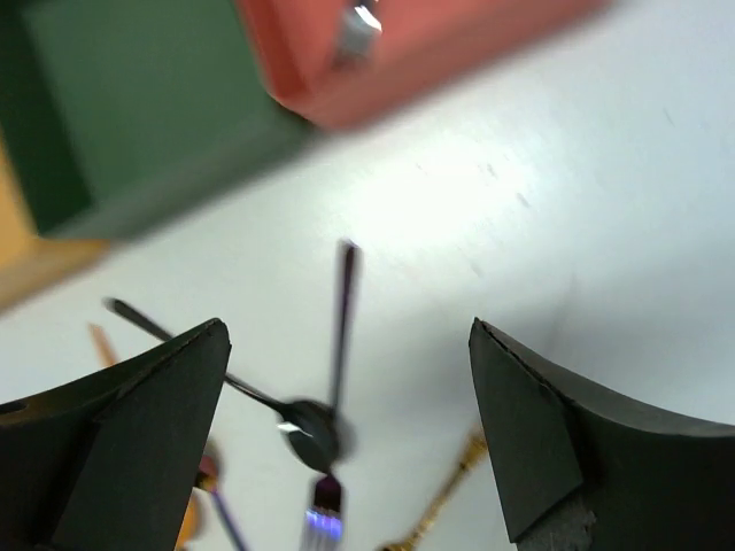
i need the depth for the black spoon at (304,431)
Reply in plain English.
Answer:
Measured from the camera, the black spoon at (304,431) is 28.5 cm away.
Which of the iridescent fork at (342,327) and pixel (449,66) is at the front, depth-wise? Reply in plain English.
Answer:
In this photo, of the iridescent fork at (342,327) and pixel (449,66), the one closer to the camera is pixel (449,66).
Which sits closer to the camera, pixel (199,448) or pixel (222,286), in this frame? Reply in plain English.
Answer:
In this photo, of pixel (199,448) and pixel (222,286), the one closer to the camera is pixel (199,448).
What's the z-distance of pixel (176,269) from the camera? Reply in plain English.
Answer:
The range from the camera to pixel (176,269) is 32.0 cm.
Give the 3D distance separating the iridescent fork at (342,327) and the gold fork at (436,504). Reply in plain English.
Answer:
From the iridescent fork at (342,327) to the gold fork at (436,504) it is 12.7 cm.
